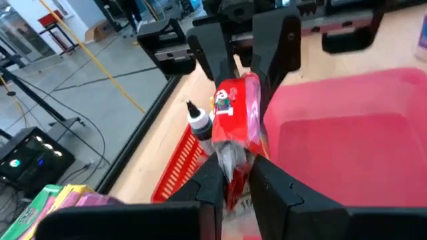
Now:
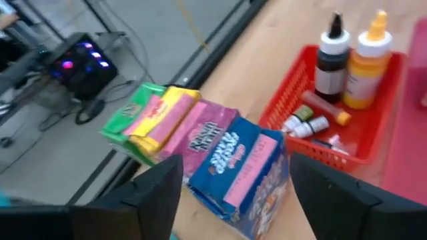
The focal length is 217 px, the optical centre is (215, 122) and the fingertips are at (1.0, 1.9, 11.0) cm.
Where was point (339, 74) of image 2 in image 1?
[211, 141]
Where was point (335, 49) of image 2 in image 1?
[198, 124]
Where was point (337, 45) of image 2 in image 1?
[198, 121]
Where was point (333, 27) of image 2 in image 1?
[189, 110]
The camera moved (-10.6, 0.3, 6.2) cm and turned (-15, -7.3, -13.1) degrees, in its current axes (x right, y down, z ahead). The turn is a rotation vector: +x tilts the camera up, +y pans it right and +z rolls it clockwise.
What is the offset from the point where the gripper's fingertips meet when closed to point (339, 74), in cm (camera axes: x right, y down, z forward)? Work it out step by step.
Same point in image 1: (211, 141)
Lens distortion: small
With the camera's turn undone = (211, 141) rotated by (15, 7.3, 13.1) degrees = (241, 86)
Shift in x = 241 − 339 = -98 px
Pixels from centre = 241 − 215 = 26 px
Depth = (focal length × move right − pixels from centre × move ahead) ÷ shift = (217 × (-10.6) − 26 × 6.2) ÷ (-98) = (-2300.2 − 161.2) ÷ (-98) = -2461.4 ÷ (-98) = 25.1 cm
Right of the camera ≈ 14.6 cm
Down from the camera ≈ -5.6 cm
From the fingertips = (right, down, depth) − fingertips = (14.6, -5.6, 25.1) − (1.0, 1.9, 11.0) = (13.6, -7.5, 14.1) cm
Between the fingers? no
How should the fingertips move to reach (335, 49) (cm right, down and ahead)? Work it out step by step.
Same point in image 1: (198, 124)
Lens distortion: small
With the camera's turn undone = (198, 124) rotated by (15, 7.3, 13.1) degrees = (232, 66)
Shift in x = 232 − 335 = -103 px
Pixels from centre = 232 − 215 = 17 px
Depth = (focal length × move right − pixels from centre × move ahead) ÷ shift = (217 × (-10.6) − 17 × 6.2) ÷ (-103) = (-2300.2 − 105.4) ÷ (-103) = -2405.6 ÷ (-103) = 23.4 cm
Right of the camera ≈ 13.2 cm
Down from the camera ≈ -7.9 cm
From the fingertips = (right, down, depth) − fingertips = (13.2, -7.9, 23.4) − (1.0, 1.9, 11.0) = (12.2, -9.8, 12.4) cm
Between the fingers? no
